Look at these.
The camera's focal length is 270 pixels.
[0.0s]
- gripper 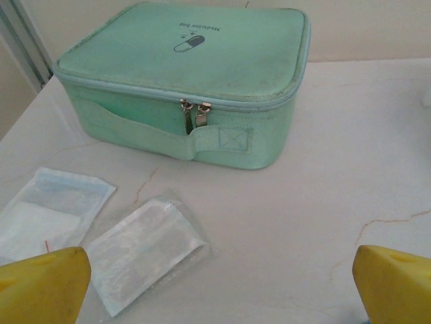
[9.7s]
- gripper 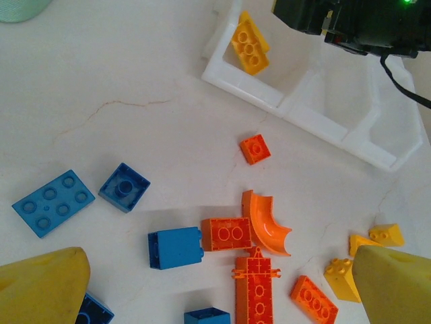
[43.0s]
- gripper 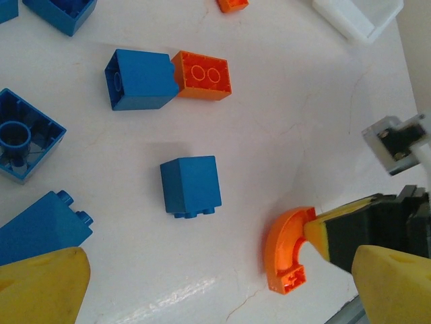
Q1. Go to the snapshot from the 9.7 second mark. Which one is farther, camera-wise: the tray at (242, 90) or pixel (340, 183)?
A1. Probably pixel (340, 183).

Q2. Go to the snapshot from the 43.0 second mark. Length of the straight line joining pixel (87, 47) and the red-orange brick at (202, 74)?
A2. approx 0.088 meters

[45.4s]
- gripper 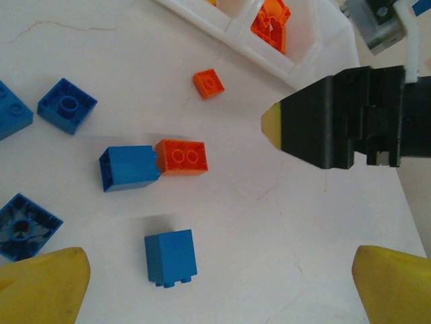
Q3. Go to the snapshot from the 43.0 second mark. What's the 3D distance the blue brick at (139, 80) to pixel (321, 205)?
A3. My estimate is 0.256 meters.

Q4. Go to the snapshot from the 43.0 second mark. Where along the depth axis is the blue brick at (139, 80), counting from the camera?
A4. About 0.175 meters.

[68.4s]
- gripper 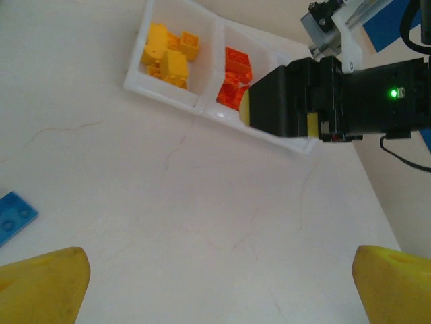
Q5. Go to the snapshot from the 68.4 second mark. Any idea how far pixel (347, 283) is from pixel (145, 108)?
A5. approx 0.471 meters

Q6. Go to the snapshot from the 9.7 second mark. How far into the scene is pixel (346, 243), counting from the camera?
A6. I'd estimate 0.378 meters.

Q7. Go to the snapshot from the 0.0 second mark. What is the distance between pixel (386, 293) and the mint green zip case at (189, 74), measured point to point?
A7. My estimate is 0.223 meters.

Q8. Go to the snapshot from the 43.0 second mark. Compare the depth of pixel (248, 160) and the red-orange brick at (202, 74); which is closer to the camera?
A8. Should be the red-orange brick at (202, 74).

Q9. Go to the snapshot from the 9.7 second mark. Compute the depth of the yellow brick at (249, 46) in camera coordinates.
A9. That's 0.347 meters.

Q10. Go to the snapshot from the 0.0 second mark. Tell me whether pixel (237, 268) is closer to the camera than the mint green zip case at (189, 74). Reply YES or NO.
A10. YES

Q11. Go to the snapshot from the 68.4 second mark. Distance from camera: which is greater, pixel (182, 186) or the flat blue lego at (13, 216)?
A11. Pixel (182, 186) lies farther out.

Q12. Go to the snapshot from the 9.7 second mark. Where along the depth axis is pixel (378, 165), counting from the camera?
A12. Maybe 0.430 meters.

